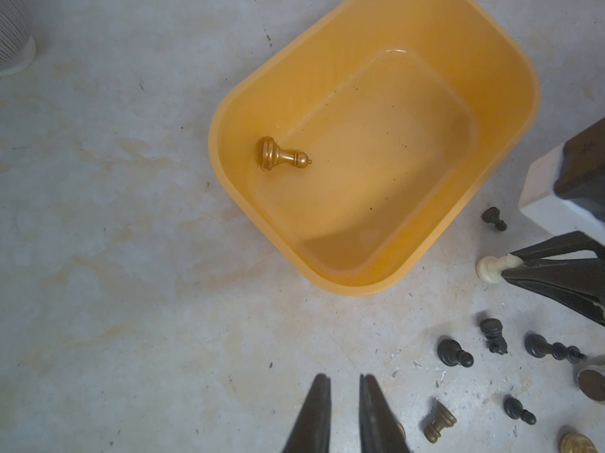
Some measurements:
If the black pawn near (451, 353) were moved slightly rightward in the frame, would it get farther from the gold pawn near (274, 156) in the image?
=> yes
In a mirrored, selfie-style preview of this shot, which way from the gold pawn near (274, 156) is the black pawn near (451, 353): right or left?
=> left
